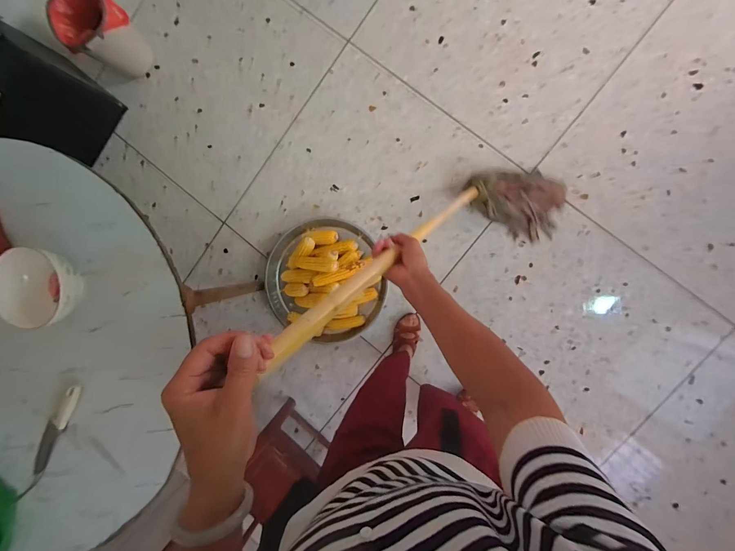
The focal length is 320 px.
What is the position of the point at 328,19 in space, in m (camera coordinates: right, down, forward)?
(-0.154, -1.013, 1.256)

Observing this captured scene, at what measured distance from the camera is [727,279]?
3.759 ft

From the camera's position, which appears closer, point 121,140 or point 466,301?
point 466,301

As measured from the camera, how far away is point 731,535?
1136 millimetres

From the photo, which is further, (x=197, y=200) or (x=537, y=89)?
(x=197, y=200)

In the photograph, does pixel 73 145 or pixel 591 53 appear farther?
pixel 73 145

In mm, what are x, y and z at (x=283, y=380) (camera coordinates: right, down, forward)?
(-366, 459, 1386)

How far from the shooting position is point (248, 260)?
4.508 ft

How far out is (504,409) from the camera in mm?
344

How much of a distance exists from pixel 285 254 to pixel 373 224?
0.39m

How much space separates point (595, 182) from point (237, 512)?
1.41 metres

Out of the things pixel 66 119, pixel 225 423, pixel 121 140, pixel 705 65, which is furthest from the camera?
pixel 121 140

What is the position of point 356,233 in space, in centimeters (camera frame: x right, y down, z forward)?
(-4.3, -16.8, 127.5)

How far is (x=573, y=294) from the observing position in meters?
1.19

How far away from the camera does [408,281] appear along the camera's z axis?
0.49 metres

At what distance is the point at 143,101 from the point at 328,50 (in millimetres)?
855

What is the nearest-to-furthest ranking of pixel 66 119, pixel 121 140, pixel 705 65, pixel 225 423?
pixel 225 423 < pixel 705 65 < pixel 66 119 < pixel 121 140

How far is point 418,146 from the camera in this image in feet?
4.04

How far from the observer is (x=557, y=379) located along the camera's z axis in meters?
1.20

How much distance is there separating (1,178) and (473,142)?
143.6cm

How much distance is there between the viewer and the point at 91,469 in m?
0.82

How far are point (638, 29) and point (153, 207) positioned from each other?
200.8 centimetres

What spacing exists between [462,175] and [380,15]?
2.292 feet
